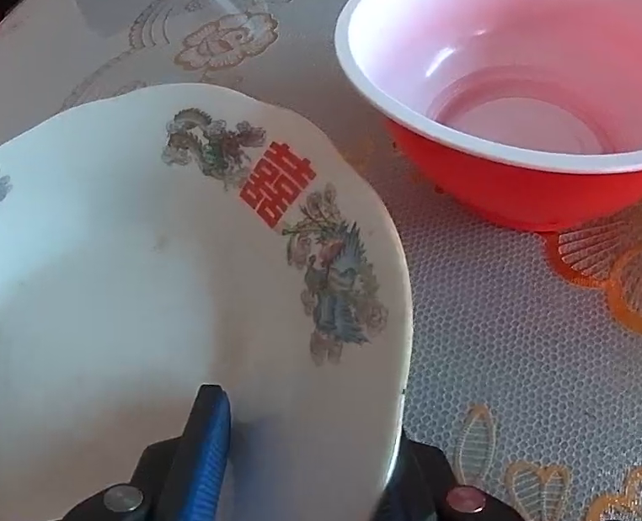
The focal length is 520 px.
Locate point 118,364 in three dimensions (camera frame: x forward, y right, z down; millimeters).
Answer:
(150, -63, 32)

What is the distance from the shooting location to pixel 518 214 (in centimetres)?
13.4

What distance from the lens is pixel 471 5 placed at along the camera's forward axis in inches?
6.76

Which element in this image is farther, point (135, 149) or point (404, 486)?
point (135, 149)

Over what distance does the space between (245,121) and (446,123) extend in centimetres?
7.3

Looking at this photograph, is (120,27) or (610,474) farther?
(120,27)

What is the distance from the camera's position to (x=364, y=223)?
120mm

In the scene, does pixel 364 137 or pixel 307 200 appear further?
pixel 364 137

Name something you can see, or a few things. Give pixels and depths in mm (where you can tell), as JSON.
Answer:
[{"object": "red bowl", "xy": [536, 88], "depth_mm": 176}, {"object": "lace-pattern cover", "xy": [597, 374]}]

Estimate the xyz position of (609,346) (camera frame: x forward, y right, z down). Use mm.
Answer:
(128, 81, 24)

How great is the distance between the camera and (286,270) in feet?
0.44

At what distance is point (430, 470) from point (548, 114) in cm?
13.9

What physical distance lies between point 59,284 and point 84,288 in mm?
12

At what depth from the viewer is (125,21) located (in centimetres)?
30.4

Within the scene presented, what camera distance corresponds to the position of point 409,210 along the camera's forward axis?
0.553 feet

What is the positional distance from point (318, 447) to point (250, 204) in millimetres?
73

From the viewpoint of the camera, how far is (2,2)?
1950 millimetres

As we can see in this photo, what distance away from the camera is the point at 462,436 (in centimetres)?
12.4
